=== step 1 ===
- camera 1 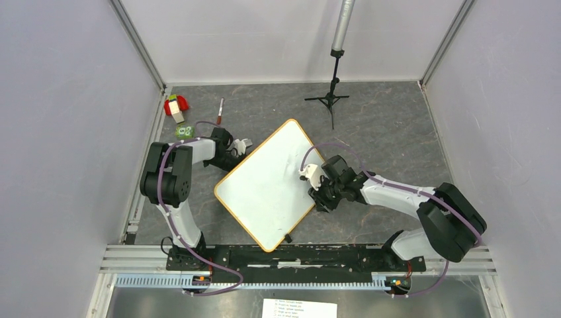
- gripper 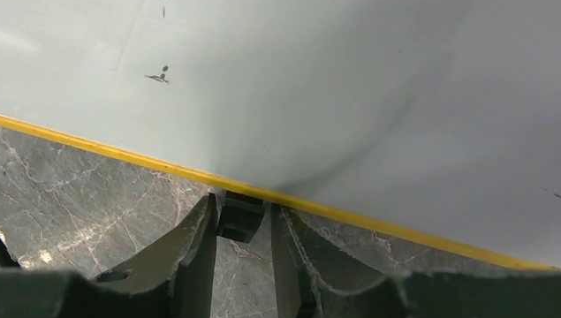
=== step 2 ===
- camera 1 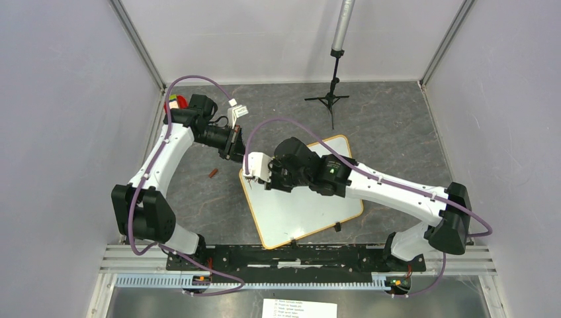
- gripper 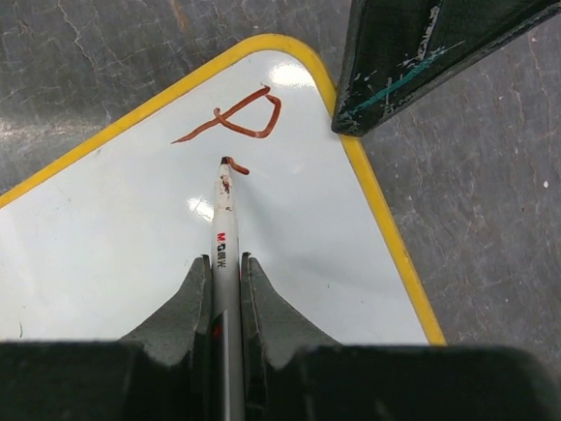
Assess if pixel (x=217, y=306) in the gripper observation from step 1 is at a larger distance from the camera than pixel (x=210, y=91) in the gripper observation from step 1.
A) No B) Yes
B
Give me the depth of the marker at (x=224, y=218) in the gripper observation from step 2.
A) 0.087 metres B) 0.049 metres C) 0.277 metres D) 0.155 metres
D
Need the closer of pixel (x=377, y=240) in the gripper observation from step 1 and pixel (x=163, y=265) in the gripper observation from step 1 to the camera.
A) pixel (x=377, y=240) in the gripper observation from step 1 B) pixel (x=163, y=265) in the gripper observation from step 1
B
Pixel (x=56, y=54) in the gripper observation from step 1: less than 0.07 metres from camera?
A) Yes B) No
B
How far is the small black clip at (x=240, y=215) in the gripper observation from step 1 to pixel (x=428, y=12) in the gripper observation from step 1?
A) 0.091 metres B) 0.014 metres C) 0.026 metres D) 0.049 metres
A
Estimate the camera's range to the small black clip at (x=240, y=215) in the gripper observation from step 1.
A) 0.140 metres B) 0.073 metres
A
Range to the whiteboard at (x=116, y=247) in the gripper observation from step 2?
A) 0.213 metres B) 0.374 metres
A
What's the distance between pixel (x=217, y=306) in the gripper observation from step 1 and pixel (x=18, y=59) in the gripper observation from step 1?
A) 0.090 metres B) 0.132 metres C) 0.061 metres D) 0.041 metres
B
